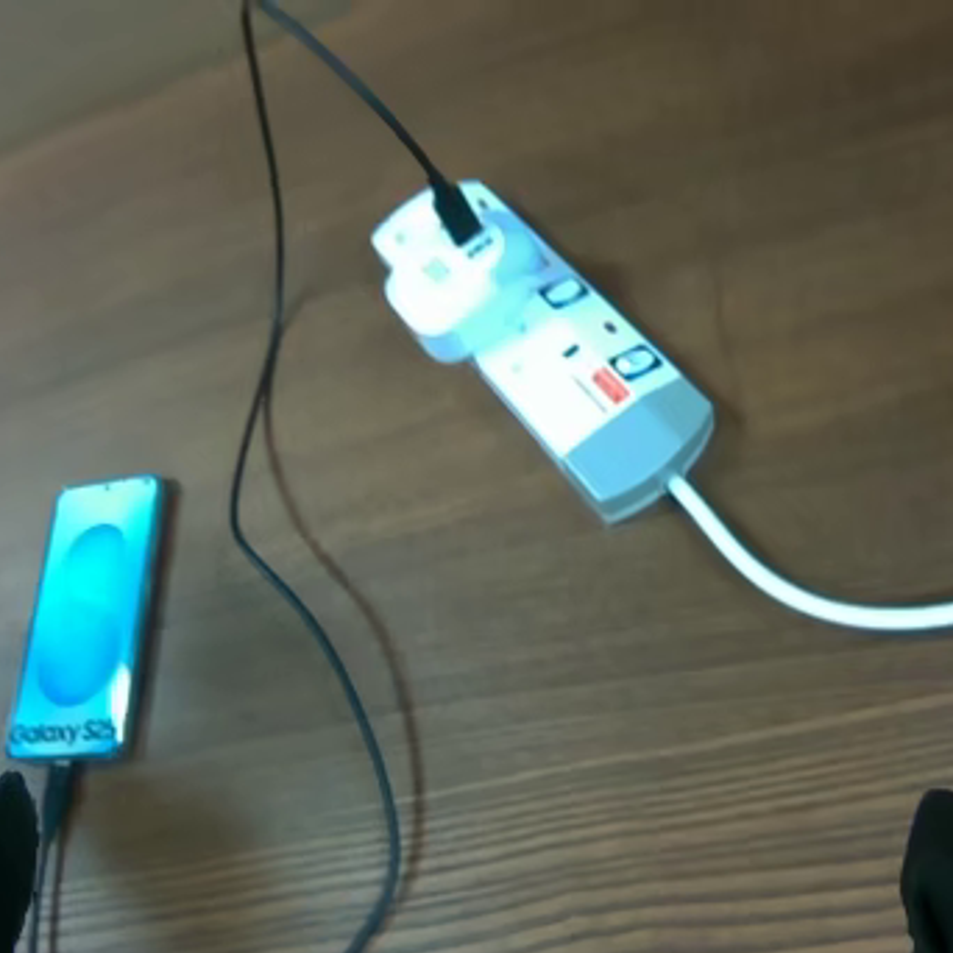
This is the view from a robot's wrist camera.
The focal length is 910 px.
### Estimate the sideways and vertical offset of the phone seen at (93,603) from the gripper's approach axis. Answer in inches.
left 7.5 inches, then down 6.5 inches

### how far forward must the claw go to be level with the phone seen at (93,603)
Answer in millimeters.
316 millimeters

